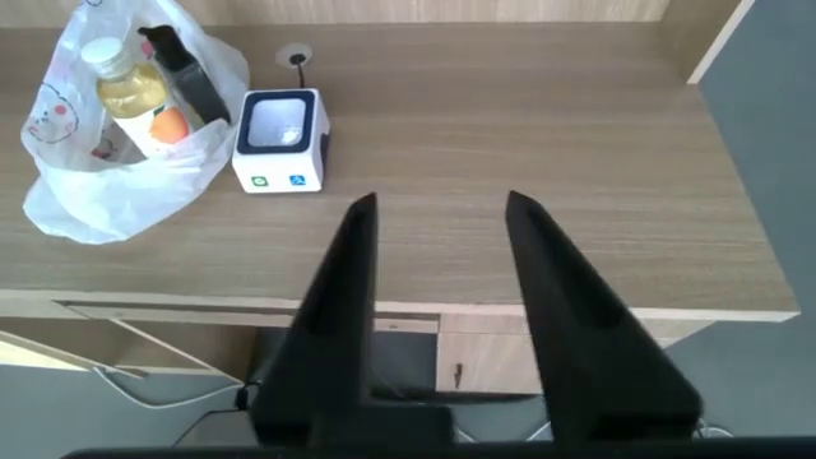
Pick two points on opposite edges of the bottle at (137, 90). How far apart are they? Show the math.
Physical size: about 6.3 cm
Edge pixels: (108, 112), (160, 75)
Size in the image = sqrt((160 - 108)^2 + (112 - 75)^2) = 64 px
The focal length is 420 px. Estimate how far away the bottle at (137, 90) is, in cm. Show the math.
Distance = focal length * physical size / size in the image = 420 * 6.3 / 64 = 41.3 cm
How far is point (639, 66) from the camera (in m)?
0.596
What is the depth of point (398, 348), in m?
1.080
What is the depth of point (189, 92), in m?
0.497
